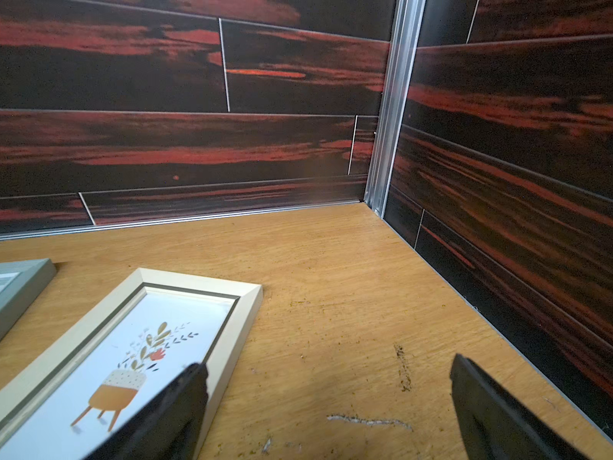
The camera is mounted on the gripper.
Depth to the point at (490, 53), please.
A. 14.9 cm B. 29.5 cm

B.

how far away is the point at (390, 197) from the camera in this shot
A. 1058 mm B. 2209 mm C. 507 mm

C.

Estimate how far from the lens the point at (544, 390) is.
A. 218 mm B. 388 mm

A.

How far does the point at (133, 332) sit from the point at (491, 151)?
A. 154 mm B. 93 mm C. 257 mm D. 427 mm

D.

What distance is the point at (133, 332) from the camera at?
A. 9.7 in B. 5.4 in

A.

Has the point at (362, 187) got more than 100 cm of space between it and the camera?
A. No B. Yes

A.

